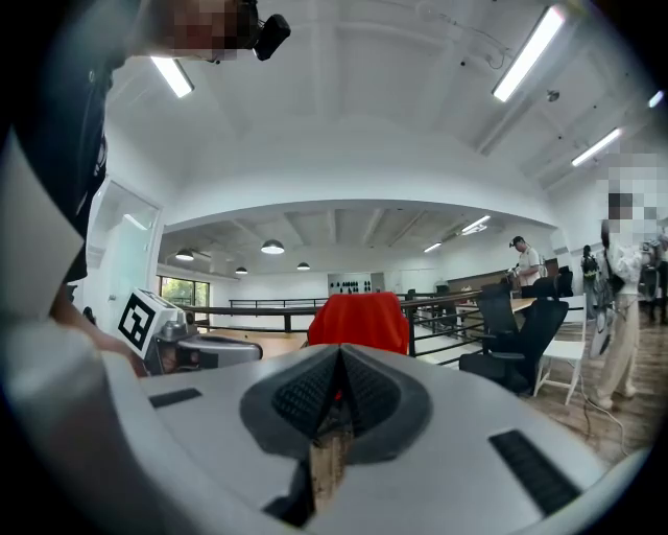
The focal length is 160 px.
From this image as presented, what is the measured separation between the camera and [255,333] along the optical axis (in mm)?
1396

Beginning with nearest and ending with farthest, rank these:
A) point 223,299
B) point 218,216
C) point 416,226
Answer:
point 218,216
point 416,226
point 223,299

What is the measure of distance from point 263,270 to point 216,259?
2.10 metres

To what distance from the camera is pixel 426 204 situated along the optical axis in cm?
186.0

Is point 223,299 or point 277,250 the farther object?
point 223,299

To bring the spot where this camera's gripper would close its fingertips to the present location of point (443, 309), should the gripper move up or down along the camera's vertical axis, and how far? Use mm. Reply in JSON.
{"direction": "down", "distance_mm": 927}

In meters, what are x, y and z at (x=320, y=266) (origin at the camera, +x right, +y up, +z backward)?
(-0.799, -0.035, -6.681)

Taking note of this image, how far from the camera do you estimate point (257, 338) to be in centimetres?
127.0

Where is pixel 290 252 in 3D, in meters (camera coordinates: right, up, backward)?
(-2.174, 0.614, -6.785)

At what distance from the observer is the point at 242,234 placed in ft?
17.99

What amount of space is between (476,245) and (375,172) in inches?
221.12

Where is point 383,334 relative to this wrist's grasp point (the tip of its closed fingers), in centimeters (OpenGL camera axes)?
(19.8, -24.5, -53.1)

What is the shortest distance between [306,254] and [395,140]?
5508 millimetres

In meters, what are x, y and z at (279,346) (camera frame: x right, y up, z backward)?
(-0.466, -0.619, -1.093)

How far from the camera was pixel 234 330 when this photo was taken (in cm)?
145.1

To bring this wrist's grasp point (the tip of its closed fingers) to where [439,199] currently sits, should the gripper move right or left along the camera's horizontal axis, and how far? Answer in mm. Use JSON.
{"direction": "right", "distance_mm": 1366}

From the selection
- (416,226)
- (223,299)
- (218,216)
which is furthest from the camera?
(223,299)

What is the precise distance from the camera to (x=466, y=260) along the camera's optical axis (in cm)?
533.8

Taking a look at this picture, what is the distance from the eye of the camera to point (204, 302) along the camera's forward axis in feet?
19.57

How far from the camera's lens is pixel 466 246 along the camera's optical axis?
5317 millimetres

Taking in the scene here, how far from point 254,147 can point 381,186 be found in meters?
2.08

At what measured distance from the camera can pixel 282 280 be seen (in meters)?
6.55

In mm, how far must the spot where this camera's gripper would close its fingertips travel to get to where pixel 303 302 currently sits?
6628

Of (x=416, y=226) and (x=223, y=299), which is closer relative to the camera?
(x=416, y=226)

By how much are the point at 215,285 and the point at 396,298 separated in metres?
8.37

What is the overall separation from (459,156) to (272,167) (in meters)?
3.08

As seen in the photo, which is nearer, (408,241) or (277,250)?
(277,250)
